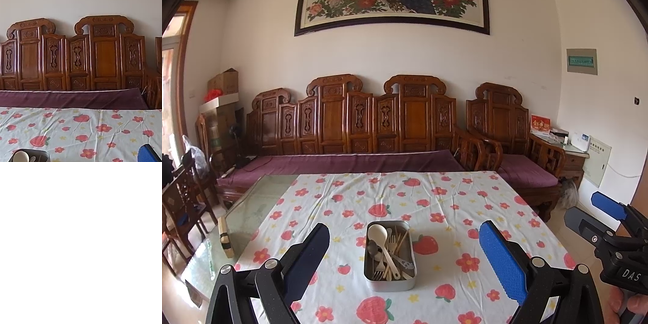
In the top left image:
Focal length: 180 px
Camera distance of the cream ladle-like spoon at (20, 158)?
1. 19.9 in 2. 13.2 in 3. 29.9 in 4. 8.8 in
1. 19.9 in
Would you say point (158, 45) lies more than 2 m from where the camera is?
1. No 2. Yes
1. No
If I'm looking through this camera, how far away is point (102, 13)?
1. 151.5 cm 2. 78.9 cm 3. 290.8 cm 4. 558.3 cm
1. 151.5 cm
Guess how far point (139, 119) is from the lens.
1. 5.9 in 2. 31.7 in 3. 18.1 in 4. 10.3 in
2. 31.7 in
